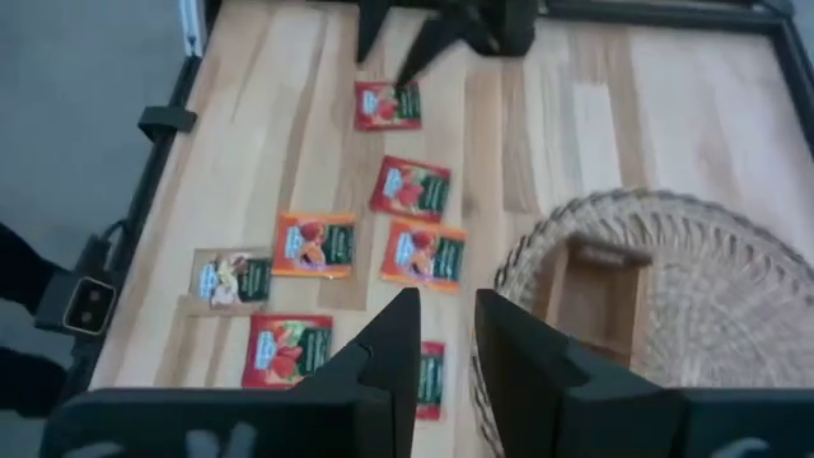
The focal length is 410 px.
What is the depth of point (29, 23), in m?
1.598
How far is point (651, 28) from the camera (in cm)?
53.7
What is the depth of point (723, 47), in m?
0.528
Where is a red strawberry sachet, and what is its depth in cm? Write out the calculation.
Pixel: (289, 337)
Endpoints: (248, 350), (328, 352)
Apparent span = √((328 − 248)² + (352 − 350)²) = 80 px
Actual span ≈ 7.2 cm
Depth = focal length × actual span ÷ apparent span = 410 × 7.2 ÷ 80 = 36.9 cm
